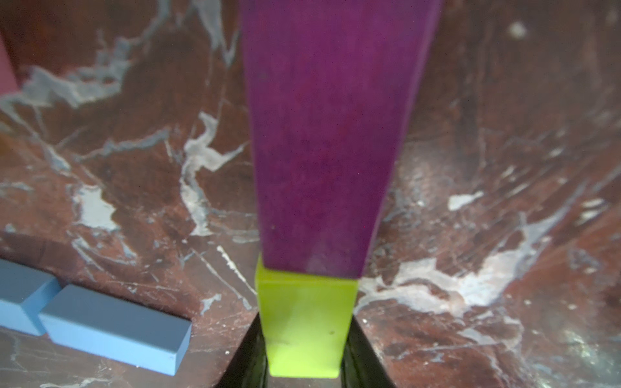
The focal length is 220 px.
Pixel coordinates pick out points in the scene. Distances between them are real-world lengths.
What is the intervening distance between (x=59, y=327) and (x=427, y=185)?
0.16m

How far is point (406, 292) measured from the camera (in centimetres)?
8.3

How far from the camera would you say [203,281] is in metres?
0.09

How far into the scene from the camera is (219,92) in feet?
0.17

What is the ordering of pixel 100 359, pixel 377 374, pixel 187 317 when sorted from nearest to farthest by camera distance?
pixel 377 374
pixel 187 317
pixel 100 359

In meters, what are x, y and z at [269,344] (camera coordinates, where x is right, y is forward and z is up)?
(-0.013, 0.080, -0.051)

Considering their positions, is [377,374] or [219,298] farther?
[219,298]

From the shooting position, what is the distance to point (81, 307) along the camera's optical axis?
0.323 ft

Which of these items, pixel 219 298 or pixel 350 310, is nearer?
pixel 350 310

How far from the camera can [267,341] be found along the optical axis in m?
0.08

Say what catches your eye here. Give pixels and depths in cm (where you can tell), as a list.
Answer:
- lime green block (302, 319): 7.0 cm
- purple block (329, 134)

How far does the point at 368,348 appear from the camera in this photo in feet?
0.23

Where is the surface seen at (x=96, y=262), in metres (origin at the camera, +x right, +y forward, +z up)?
(-0.090, 0.094, -0.027)

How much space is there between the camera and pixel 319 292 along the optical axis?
0.207ft

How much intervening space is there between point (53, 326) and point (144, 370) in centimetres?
9.0

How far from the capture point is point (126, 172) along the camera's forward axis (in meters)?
0.07

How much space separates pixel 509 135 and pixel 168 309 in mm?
146

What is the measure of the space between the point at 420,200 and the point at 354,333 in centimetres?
4.9
